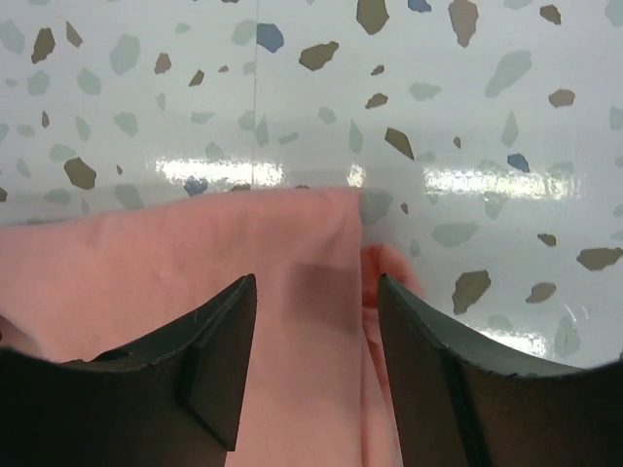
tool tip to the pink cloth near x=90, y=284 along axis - 1cm
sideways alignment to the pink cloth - left by 10cm
